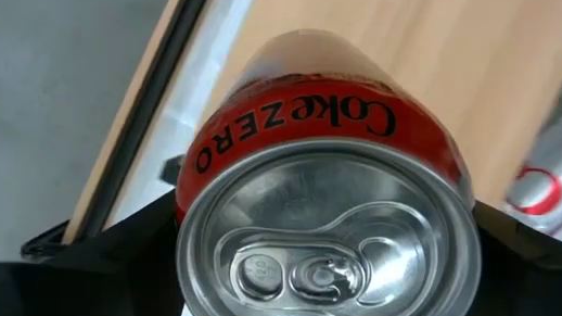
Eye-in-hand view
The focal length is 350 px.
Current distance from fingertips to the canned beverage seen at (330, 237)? 42 mm away.
